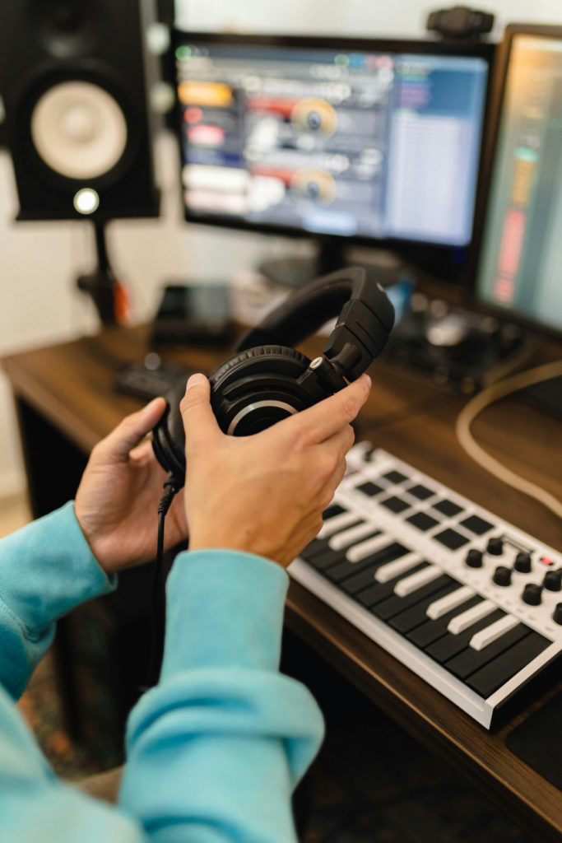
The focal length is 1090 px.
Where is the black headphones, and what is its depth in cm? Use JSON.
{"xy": [284, 367], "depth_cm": 85.8}
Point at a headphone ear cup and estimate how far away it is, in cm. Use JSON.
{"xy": [260, 388], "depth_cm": 84.8}
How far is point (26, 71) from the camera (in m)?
1.35
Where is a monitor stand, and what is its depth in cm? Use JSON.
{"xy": [322, 266], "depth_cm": 159.9}
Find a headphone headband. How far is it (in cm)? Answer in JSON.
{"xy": [327, 305], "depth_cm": 96.6}
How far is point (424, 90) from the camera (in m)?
1.34
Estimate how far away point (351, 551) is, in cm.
95.2
